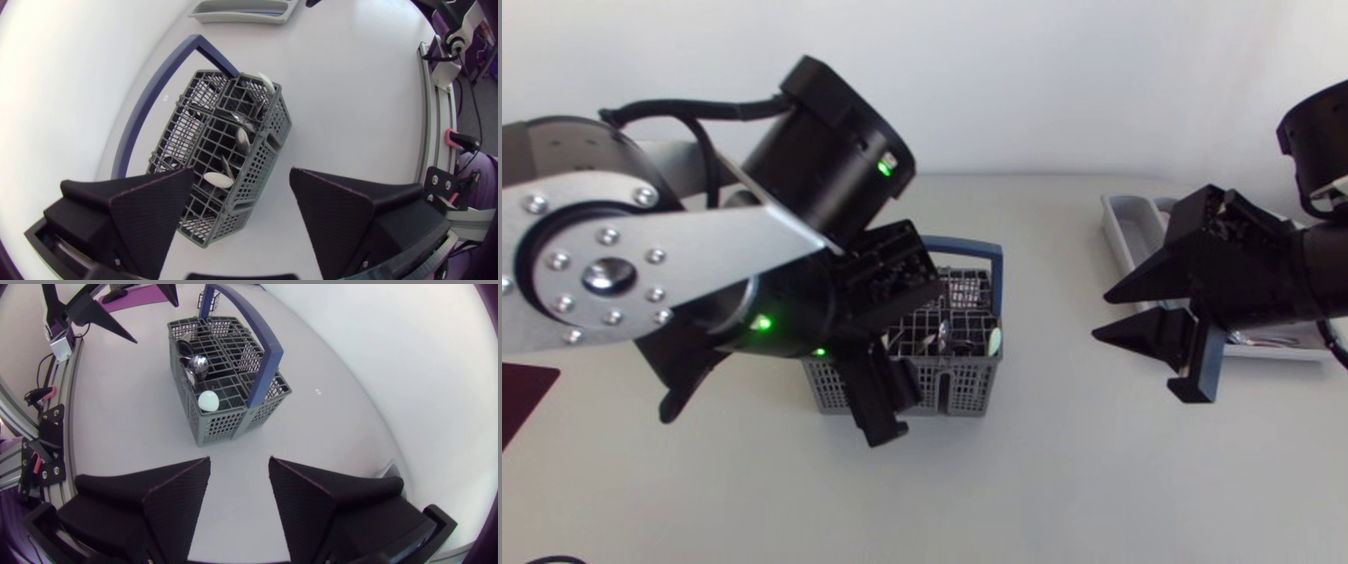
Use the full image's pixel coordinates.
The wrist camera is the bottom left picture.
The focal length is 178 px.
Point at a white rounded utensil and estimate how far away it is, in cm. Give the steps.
Location: (207, 401)
Edge pixels: (198, 401), (219, 401)
Apparent size = 219 - 198 = 21 px
Physical size: about 2.4 cm
Distance from the camera = focal length * physical size / apparent size = 178 * 2.4 / 21 = 20.3 cm
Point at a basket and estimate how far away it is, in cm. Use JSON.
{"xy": [225, 376], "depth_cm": 24.5}
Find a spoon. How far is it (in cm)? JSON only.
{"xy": [194, 363], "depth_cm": 21.1}
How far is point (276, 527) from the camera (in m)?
0.266
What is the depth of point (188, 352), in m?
0.241
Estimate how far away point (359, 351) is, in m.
0.539
